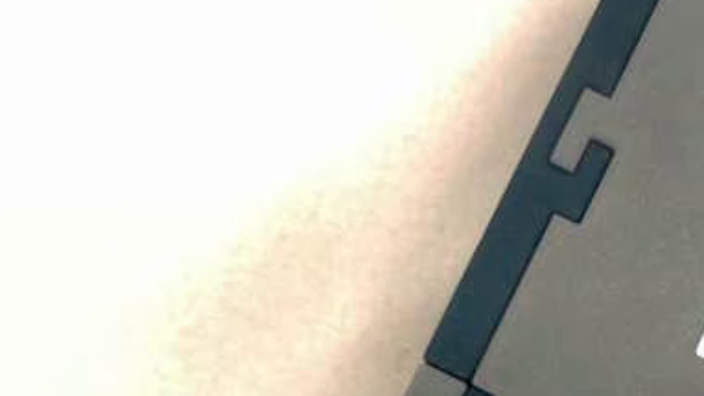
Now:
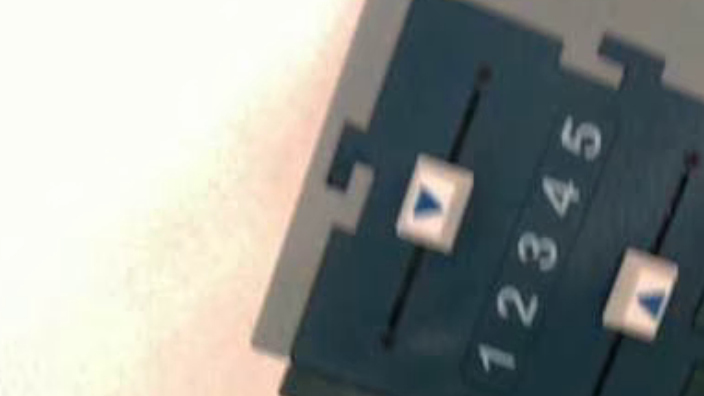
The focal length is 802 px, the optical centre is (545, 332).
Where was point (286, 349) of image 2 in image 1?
out of view
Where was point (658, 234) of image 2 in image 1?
out of view
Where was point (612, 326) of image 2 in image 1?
out of view
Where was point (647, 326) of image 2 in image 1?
out of view
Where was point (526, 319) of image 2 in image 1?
out of view
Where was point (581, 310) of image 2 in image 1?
out of view
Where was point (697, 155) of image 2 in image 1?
out of view
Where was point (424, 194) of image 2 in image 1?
out of view
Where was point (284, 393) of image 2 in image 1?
out of view
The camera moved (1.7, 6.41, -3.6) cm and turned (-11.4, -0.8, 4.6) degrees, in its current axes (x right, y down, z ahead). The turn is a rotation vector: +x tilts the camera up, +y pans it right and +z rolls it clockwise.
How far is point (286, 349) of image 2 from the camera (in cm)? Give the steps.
In image 1: out of view, so can't triangulate
Depth by eye ~ 20.4 cm
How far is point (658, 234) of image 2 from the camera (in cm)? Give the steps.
In image 1: out of view, so can't triangulate
Depth by eye ~ 20.5 cm
